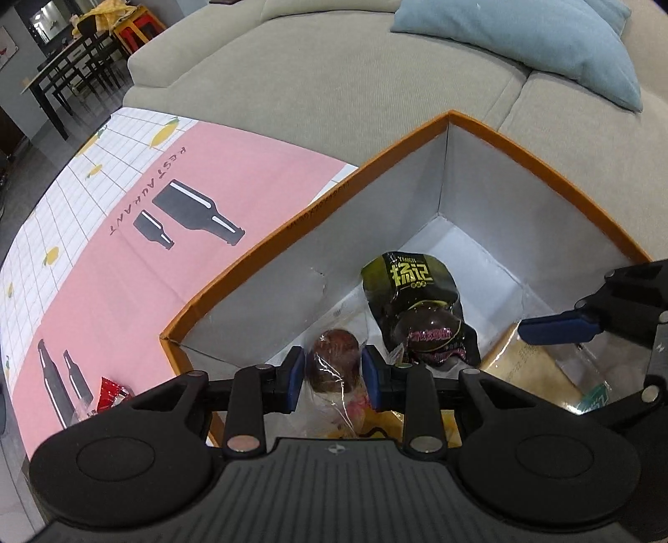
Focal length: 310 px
Prompt: What's the depth of the surface at <259, 266> in this frame?
Response: 15.0 cm.

Prompt: is the surface at <208, 465> further away than 3 cm from cam
Yes or no?
Response: Yes.

Prompt: How far is the surface at <323, 163> from the surface at <383, 209>?
Response: 15.4 cm.

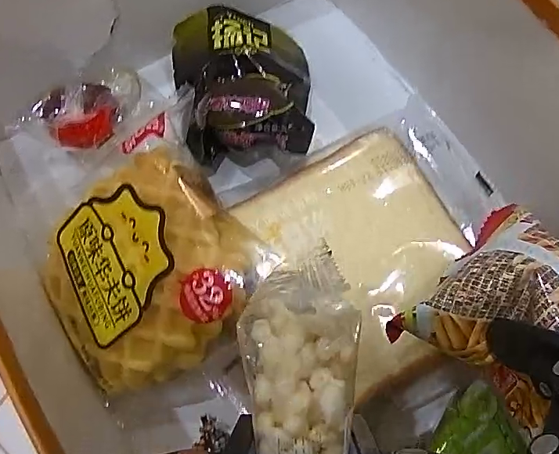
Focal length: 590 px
Prompt: What's the depth of the surface at <434, 115> in this frame?
Response: 29.2 cm.

Prompt: is the surface at <398, 336> further away than 9.6 cm from cam
Yes or no?
Response: Yes.

Prompt: How far is the surface at <155, 282> from the surface at <398, 336>?
Response: 9.5 cm.

